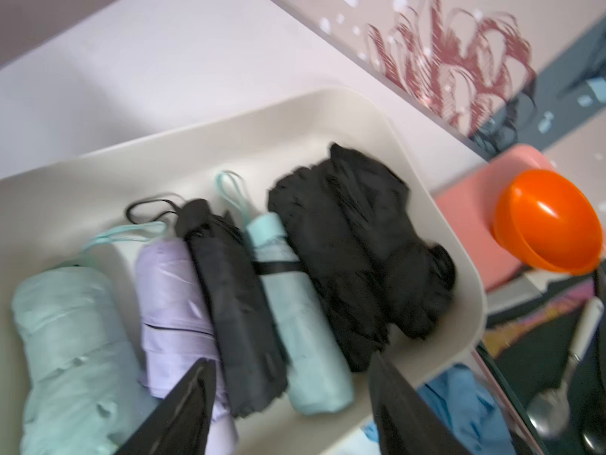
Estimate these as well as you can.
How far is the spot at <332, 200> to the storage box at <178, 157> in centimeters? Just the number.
15.1

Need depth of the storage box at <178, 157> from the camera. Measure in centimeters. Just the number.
23.6

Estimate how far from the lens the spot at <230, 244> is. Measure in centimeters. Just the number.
21.1

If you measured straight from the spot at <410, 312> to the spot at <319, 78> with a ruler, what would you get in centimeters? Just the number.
30.9

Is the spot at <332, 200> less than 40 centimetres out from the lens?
yep

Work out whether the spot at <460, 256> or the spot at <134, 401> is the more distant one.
spot at <460, 256>

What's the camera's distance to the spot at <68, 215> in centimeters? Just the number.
22.8

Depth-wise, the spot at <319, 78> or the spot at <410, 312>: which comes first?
spot at <410, 312>

